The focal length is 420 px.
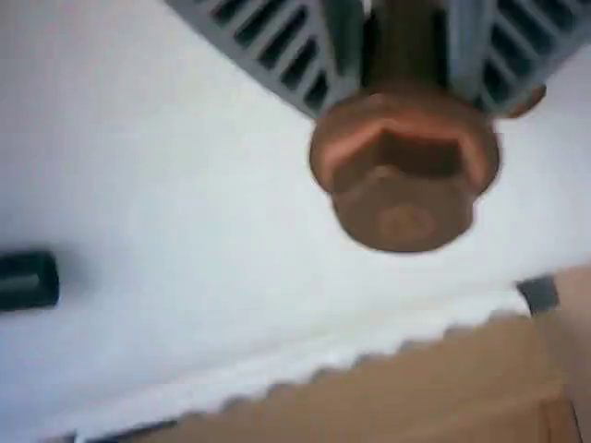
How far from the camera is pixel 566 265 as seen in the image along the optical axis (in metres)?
0.238

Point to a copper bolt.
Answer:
(404,170)
